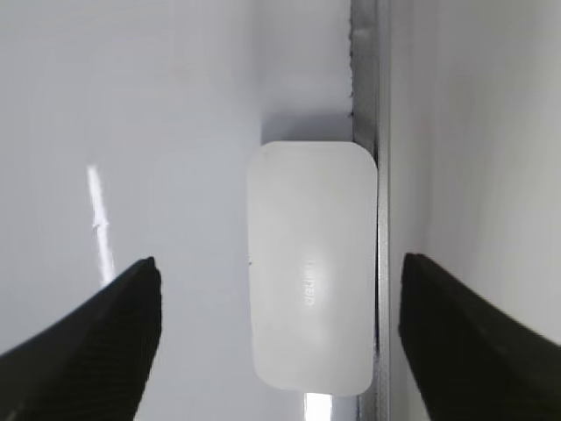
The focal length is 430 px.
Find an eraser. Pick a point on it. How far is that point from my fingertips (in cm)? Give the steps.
Where the fingertips would meet: at (278, 284), depth ~ 12.1 cm
Eraser: at (311, 262), depth ~ 21.5 cm
Ahead = object depth - fingertip depth = 21.5 - 12.1 = 9.4 cm
Right of the fingertips ~ 1.6 cm
Down from the fingertips ~ 0.9 cm
Distance = sqrt(ahead**2 + right**2 + down**2) = sqrt(9.4**2 + 1.6**2 + 0.9**2) = 9.6 cm
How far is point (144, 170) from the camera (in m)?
0.243
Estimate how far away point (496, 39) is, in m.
0.199
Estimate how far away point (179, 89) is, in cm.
22.8
